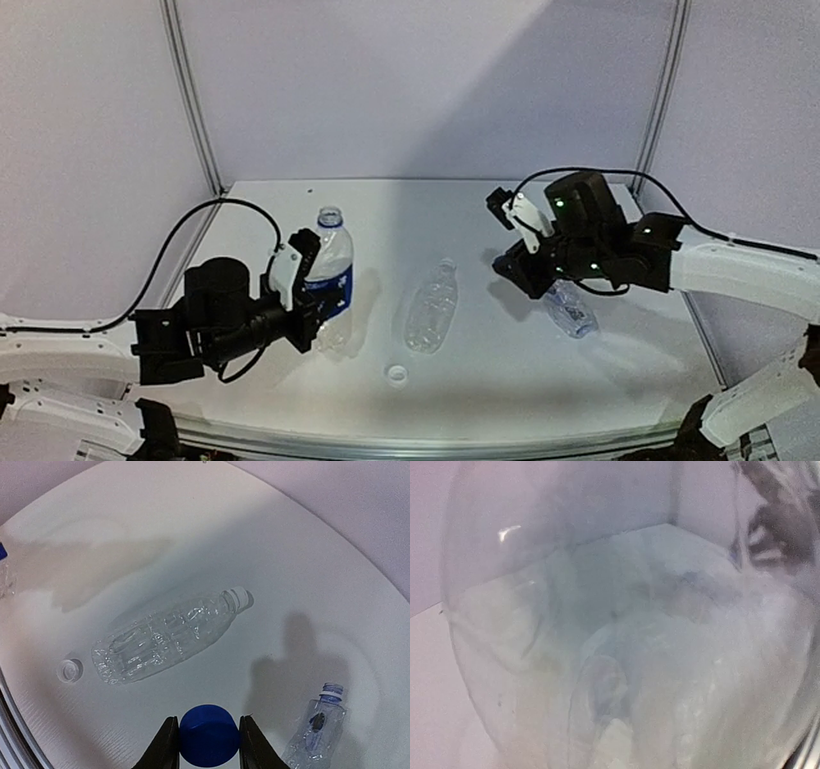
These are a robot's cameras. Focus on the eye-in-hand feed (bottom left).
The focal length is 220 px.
Grasp planning: width of the capped bottle at (166, 637)? (in mm) No need to be exact.

80 mm.

Between the blue cap at (207, 733) and the loose white cap at (69, 669), what's the distance? (in mm) No need to be exact.

259 mm.

